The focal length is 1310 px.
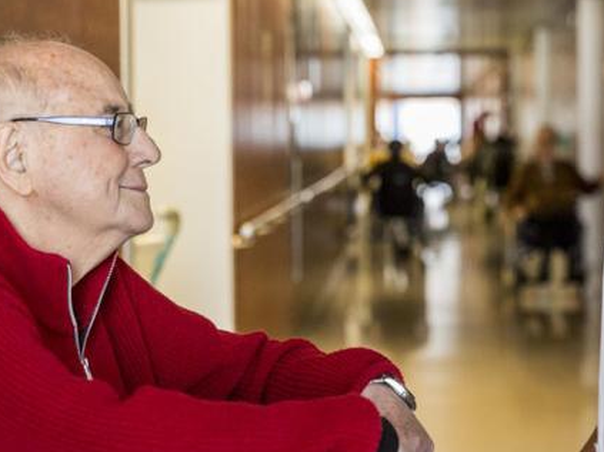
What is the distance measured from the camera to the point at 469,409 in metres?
6.73

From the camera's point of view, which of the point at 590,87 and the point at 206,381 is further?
the point at 590,87

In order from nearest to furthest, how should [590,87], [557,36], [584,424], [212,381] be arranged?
[212,381]
[584,424]
[590,87]
[557,36]

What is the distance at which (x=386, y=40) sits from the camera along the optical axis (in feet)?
91.1

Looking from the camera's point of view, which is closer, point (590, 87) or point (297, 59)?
point (297, 59)

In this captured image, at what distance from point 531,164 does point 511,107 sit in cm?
2062

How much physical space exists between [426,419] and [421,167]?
1240 cm

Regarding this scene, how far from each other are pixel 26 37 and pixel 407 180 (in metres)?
14.1

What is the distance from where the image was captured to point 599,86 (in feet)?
50.3

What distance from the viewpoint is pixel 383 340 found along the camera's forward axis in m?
9.03

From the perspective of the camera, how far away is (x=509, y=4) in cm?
1946

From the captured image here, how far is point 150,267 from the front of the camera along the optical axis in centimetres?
525

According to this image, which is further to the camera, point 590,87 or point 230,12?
point 590,87

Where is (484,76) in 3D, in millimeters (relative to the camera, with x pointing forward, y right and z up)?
(36321, 5102, 4185)

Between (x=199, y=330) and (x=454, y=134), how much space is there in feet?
133

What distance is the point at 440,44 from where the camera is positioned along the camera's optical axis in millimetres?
29712

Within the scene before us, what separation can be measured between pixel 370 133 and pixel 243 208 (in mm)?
23245

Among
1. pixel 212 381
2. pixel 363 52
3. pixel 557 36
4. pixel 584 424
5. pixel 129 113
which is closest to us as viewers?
pixel 129 113

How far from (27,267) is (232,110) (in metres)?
5.21

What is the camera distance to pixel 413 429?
5.62ft

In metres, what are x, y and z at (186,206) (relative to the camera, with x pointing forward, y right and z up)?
(6.64, -0.59, 0.10)

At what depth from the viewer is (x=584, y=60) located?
617 inches

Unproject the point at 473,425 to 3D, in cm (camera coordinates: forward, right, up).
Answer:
(637, 83, -97)
